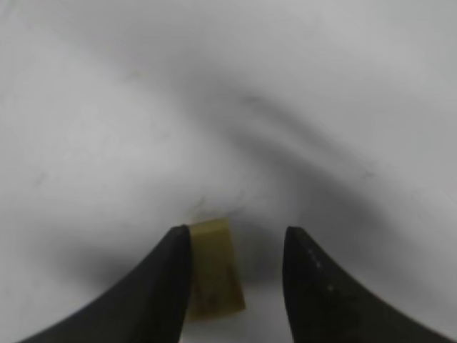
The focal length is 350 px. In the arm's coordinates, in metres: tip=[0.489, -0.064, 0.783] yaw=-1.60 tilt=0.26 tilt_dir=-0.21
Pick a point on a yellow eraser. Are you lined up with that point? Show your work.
Yellow eraser: pixel (213, 267)
Going straight down, the gripper lands at: (234, 246)
Error right in the picture ~ -0.007 m
Error up in the picture ~ -0.007 m
Picture right, in the arm's axes = (cos(yaw), sin(yaw)) = (cos(-1.60), sin(-1.60)) = (-0.029, -1.000)
Picture up, in the arm's axes = (-sin(yaw), cos(yaw)) = (1.000, -0.029)
Move = error right * picture right + error up * picture up = -0.007 * (-0.029, -1.000) + (-0.007) * (1.000, -0.029) = (-0.007, 0.007) m
Target = tip + move = (0.489, -0.064) + (-0.007, 0.007) = (0.482, -0.057) m
Distance to move = sqrt((-0.007)**2 + 0.007**2) = 0.010 m
Lined up (within 0.02 m)? 0.010 < 0.02, so yes
